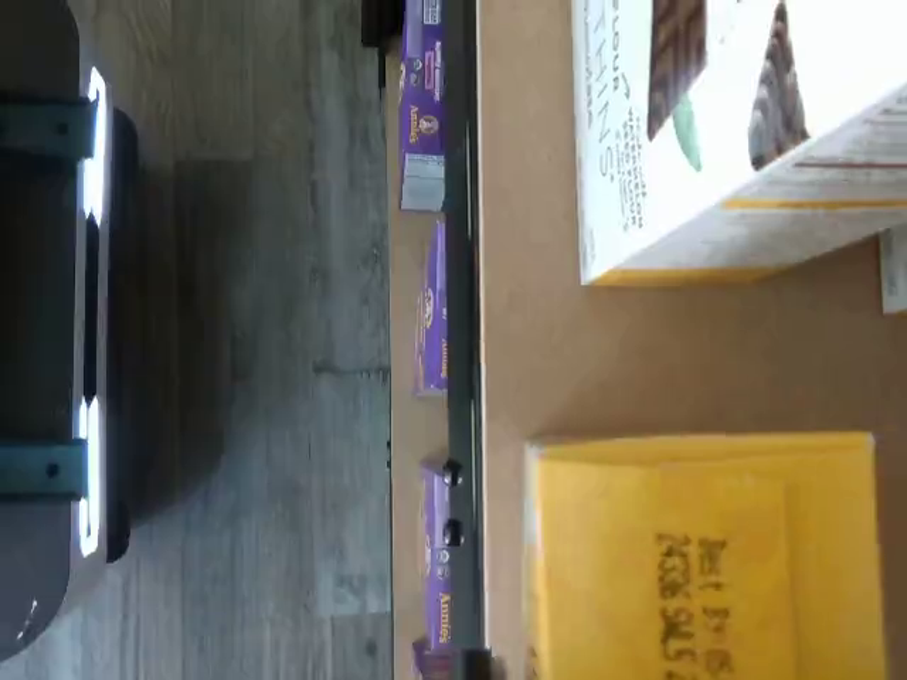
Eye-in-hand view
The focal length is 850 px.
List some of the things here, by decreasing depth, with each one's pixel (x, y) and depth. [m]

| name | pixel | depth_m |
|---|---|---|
| purple box | [431, 350] | 0.741 |
| purple box | [421, 84] | 0.732 |
| purple box | [435, 492] | 0.713 |
| yellow box | [730, 140] | 0.150 |

